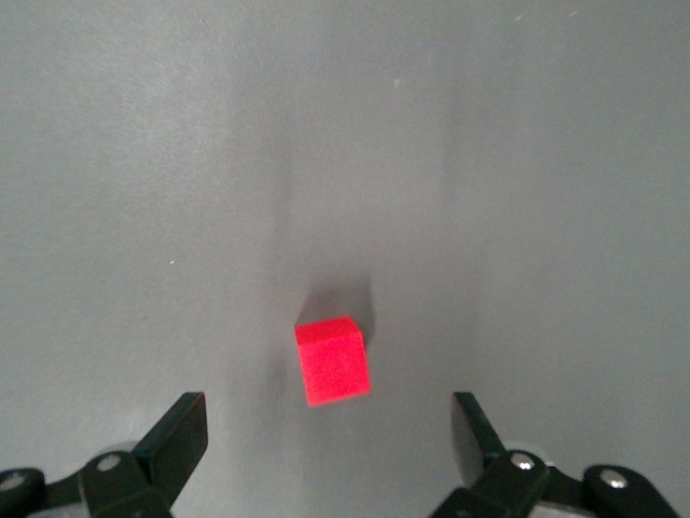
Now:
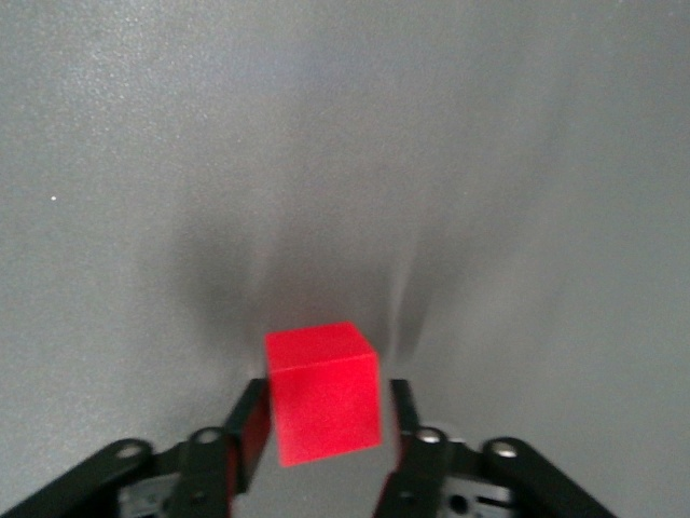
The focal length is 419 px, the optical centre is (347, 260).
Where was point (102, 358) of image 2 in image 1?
[211, 352]
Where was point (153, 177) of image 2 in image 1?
[224, 239]
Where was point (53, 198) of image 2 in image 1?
[172, 262]
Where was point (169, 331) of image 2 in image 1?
[247, 330]
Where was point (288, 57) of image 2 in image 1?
[291, 153]
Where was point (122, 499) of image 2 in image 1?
on the gripper
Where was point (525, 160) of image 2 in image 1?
[459, 183]
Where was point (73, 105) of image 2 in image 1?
[175, 207]
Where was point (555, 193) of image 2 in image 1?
[486, 200]
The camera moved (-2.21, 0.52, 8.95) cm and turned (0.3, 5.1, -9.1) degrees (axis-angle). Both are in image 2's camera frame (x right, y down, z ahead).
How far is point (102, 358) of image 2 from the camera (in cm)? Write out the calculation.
In image 1: (211, 352)
Lens distortion: small
Corrected for the turn = (211, 352) rotated by (-0.3, -5.1, 9.1) degrees = (155, 331)
Disparity in x = 155 - 102 = 53 px
Pixels from centre = 155 - 347 = -192 px
Depth = (focal length * move right - pixels from centre * move ahead) / disparity = (419 * (-2.21) - (-192) * 8.95) / 53 = (-925.99 - (-1718.4)) / 53 = 792.41 / 53 = 15.0 cm
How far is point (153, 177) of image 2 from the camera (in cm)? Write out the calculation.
In image 1: (224, 239)
Lens distortion: small
Corrected for the turn = (224, 239) rotated by (-0.3, -5.1, 9.1) degrees = (187, 218)
Disparity in y = 218 - 177 = 41 px
Pixels from centre = 218 - 260 = -42 px
Depth = (focal length * move down - pixels from centre * move ahead) / disparity = (419 * 0.52 - (-42) * 8.95) / 41 = (217.88 - (-375.9)) / 41 = 593.78 / 41 = 14.5 cm
